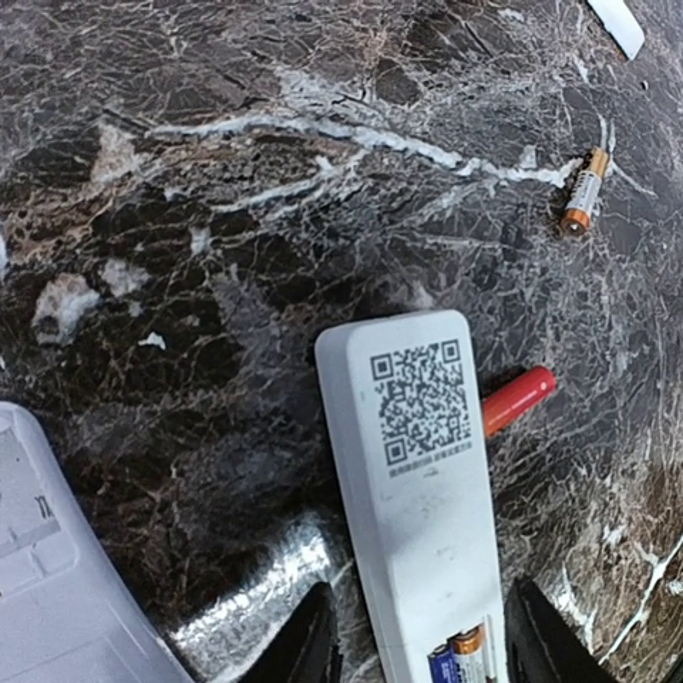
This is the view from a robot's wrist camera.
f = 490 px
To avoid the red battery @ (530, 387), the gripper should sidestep left.
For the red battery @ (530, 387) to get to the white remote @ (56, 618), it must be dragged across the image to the left.
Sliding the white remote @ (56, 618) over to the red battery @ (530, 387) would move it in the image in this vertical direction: up.
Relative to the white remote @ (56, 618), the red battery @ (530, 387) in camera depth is farther.
